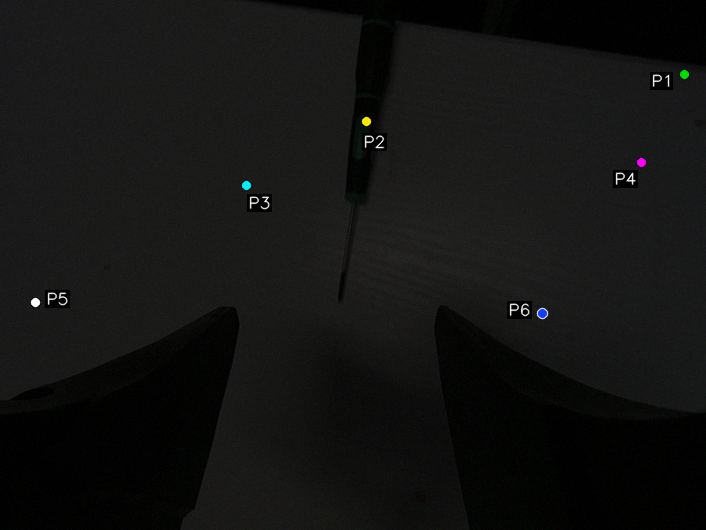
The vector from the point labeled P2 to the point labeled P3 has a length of 7.2 cm.
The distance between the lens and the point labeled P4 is 18.5 cm.
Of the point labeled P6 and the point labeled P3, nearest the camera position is the point labeled P6.
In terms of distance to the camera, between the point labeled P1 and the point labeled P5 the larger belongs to the point labeled P5.
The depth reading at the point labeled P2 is 20.5 cm.
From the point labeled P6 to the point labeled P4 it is 7.8 cm.
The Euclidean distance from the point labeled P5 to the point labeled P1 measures 35.5 cm.
